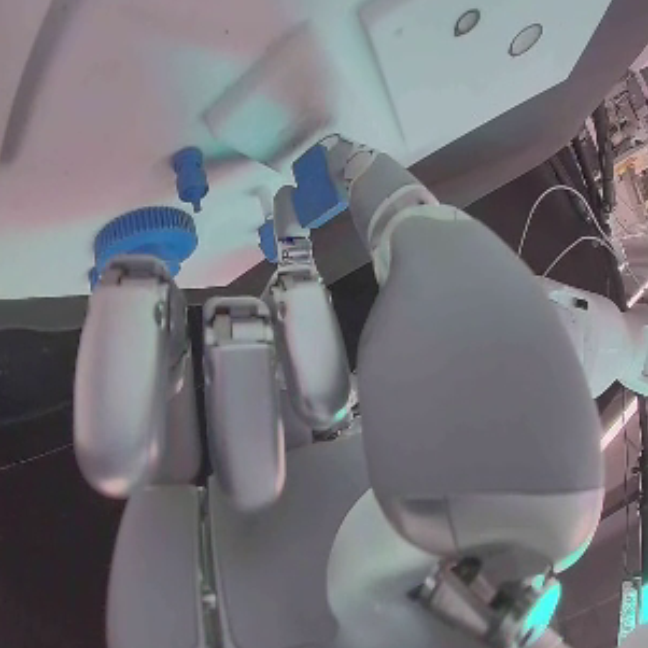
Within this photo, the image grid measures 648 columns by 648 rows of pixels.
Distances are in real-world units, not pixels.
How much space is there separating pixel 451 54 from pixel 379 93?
0.038m

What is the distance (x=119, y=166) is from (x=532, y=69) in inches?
9.18

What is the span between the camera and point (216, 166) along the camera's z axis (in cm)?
13.2

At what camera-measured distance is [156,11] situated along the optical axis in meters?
0.051

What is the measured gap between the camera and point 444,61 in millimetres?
101

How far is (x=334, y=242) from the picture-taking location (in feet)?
1.211

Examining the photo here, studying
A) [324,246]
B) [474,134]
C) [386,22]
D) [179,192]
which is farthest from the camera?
[324,246]

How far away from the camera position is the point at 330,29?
79mm

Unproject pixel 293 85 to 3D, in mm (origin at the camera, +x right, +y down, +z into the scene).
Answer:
(-13, -72, 95)

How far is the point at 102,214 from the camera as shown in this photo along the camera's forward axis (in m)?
0.119

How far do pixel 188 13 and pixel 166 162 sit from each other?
6.4 cm

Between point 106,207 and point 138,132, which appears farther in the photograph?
point 106,207

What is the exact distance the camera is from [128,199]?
0.393ft

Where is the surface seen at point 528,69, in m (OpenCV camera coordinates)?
(0.127, -0.124, 0.121)

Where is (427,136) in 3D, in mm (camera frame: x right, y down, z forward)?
(70, -102, 172)

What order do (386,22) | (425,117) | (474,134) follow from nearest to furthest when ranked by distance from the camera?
1. (386,22)
2. (425,117)
3. (474,134)

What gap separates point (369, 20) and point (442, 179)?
25.5cm

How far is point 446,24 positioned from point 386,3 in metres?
0.030

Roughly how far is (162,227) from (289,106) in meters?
0.085

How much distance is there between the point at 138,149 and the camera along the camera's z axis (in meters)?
0.096

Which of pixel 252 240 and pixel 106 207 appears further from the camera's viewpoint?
pixel 252 240

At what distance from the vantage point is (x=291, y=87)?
0.313ft
